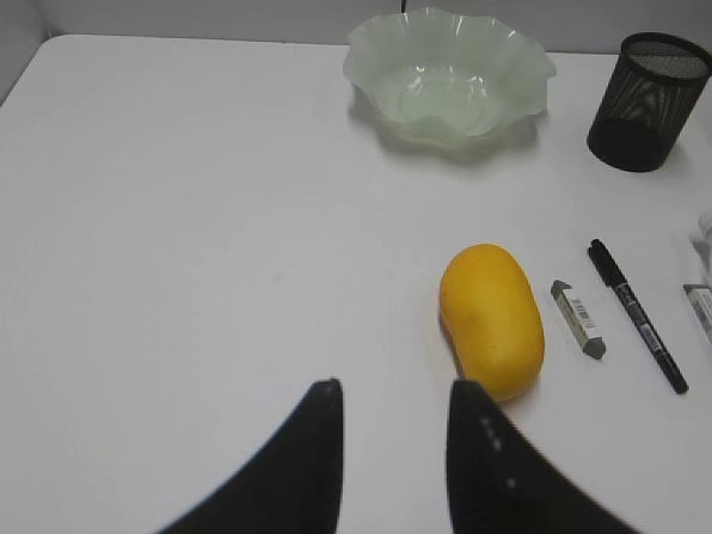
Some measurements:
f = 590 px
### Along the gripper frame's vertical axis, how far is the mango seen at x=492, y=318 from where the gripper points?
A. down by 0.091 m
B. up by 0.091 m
A. down by 0.091 m

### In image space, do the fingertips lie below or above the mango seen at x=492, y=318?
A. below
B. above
A. below

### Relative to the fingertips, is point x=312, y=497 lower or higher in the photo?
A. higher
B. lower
B. lower

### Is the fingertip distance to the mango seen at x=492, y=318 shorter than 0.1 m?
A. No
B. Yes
A. No

